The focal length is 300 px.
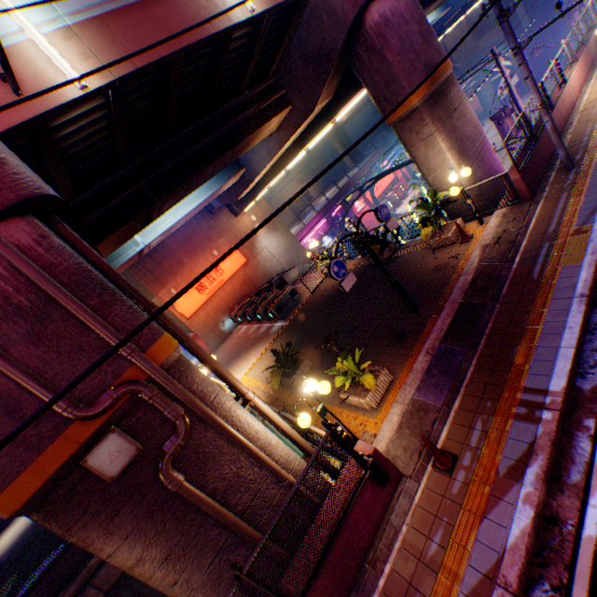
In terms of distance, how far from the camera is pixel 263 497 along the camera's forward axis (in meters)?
5.98

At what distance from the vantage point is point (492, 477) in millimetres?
4914

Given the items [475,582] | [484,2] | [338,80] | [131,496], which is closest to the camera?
[475,582]

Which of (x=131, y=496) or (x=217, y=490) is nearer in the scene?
(x=131, y=496)

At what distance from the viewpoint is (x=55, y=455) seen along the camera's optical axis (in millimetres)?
4418

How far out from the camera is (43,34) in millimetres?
5500

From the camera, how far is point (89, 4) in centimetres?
591

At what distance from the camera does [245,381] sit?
14383 mm

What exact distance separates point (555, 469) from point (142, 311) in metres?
7.24

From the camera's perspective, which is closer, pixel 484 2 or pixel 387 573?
pixel 387 573

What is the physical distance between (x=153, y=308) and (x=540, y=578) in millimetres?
7128

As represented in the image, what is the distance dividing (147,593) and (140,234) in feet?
50.4

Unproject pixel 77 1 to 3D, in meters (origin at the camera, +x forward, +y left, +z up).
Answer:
(5.82, 4.30, 5.79)

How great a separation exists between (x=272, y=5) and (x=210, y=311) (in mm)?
18245

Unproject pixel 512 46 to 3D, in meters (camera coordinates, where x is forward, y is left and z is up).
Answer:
(8.50, -6.10, 7.19)

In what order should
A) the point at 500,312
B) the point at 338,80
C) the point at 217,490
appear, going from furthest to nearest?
1. the point at 338,80
2. the point at 500,312
3. the point at 217,490

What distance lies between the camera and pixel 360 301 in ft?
40.9

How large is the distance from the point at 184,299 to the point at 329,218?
63.7 feet

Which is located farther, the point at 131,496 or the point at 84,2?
the point at 84,2

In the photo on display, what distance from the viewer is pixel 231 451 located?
18.9ft

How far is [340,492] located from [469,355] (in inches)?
166

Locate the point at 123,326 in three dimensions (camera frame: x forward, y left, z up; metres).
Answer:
(5.04, 2.95, -0.48)

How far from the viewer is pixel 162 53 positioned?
259 inches
